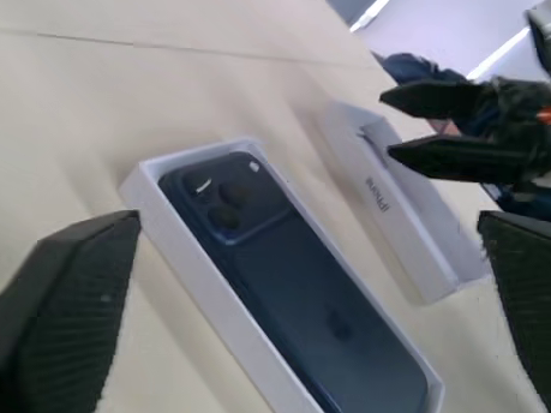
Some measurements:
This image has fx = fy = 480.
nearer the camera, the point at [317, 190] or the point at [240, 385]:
The point at [240, 385].
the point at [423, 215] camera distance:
388 millimetres.
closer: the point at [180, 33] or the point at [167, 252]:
The point at [167, 252].
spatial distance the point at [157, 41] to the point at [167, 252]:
154 millimetres.
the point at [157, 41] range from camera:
279 millimetres.
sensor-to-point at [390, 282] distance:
301 millimetres.
